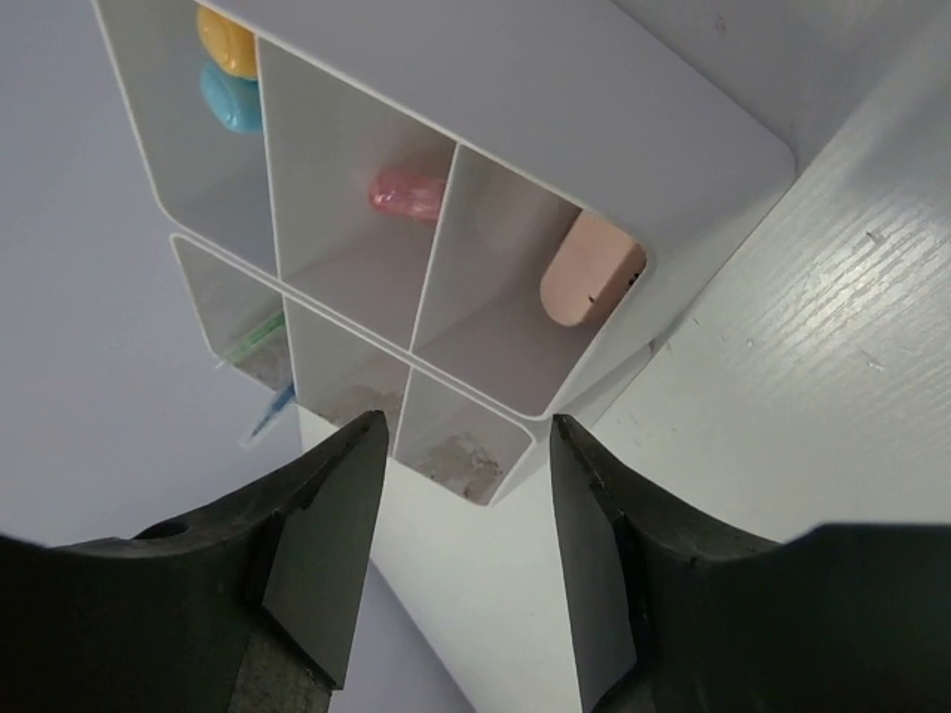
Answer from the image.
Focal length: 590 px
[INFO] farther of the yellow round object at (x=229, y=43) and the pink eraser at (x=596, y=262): the pink eraser
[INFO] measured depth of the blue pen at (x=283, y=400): 286 millimetres
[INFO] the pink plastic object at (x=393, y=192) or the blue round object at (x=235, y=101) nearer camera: the blue round object
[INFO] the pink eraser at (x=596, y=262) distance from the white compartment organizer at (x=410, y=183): 72 millimetres
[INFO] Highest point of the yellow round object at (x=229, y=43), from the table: 118 millimetres
